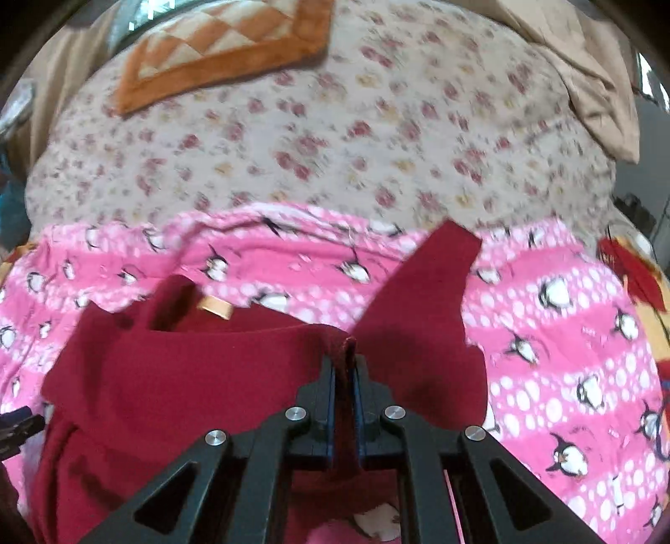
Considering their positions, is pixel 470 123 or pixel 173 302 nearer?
pixel 173 302

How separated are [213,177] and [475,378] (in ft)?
1.27

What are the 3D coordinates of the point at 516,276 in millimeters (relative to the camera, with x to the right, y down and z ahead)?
(246, -28, 294)

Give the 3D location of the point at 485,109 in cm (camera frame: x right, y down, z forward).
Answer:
(24.3, -30.9, 28.9)

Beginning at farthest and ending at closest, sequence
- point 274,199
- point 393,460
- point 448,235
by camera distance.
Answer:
1. point 274,199
2. point 448,235
3. point 393,460

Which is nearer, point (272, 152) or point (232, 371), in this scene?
point (232, 371)

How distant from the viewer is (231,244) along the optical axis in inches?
12.27

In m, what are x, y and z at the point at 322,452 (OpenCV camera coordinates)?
(-0.004, 0.045, 0.066)

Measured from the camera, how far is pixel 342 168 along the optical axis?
316 mm

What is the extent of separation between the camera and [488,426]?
166 mm

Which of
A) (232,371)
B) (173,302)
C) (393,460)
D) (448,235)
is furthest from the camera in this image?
(448,235)

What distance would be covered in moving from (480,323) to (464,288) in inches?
1.97

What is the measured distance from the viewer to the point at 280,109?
0.944 feet

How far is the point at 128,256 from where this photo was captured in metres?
0.31

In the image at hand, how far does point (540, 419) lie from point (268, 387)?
23.8 cm

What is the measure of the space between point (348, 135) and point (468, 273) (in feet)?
0.82

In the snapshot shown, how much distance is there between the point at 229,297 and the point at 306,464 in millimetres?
269

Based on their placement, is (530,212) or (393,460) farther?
(530,212)

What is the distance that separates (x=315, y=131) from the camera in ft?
0.99

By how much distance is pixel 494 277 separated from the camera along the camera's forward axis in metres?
0.31

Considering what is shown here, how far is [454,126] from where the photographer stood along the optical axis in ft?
1.00

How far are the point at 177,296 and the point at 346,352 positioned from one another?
0.800ft

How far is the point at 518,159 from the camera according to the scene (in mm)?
315
